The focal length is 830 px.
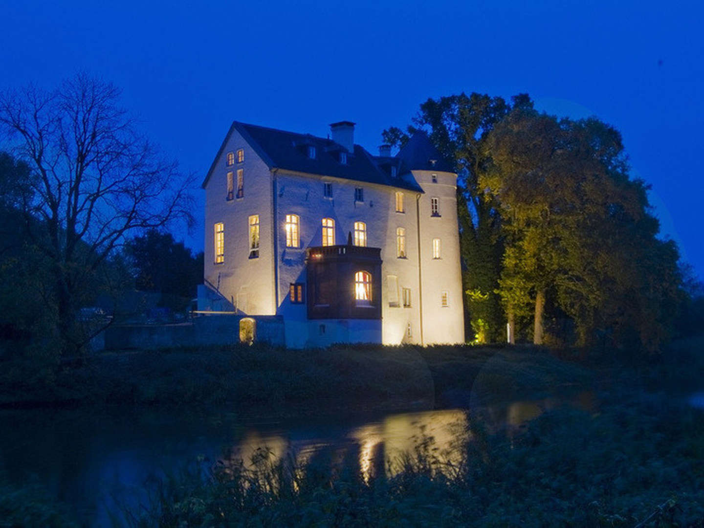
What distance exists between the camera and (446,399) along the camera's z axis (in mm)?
34469

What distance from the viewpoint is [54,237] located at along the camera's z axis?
33219 mm

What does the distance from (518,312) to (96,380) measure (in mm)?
27408

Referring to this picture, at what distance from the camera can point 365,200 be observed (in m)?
46.5

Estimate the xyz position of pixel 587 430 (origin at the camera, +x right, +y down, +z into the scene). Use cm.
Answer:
(345, 244, 1207)

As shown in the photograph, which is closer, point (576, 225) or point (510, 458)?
point (510, 458)

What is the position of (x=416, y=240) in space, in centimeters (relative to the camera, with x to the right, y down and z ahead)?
(391, -143, 4984)

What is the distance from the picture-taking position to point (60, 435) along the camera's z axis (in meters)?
22.9

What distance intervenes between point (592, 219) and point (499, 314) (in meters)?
10.3

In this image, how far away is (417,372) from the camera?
37.6 metres

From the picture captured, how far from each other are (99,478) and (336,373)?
773 inches

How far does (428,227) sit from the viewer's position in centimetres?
5062

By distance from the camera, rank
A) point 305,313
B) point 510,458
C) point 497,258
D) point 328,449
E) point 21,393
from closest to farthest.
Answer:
point 510,458 < point 328,449 < point 21,393 < point 305,313 < point 497,258

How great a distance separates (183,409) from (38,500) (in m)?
20.8

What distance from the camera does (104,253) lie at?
3350 centimetres

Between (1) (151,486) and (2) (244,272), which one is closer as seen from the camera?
(1) (151,486)

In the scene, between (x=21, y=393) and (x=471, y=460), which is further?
(x=21, y=393)

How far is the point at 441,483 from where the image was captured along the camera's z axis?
34.0ft

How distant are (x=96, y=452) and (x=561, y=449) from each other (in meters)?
12.2

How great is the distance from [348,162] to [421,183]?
228 inches

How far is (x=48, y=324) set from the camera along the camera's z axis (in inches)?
1144

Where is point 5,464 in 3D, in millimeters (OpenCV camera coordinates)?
(-7195, 4158, 17156)

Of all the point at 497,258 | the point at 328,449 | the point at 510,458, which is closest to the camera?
the point at 510,458
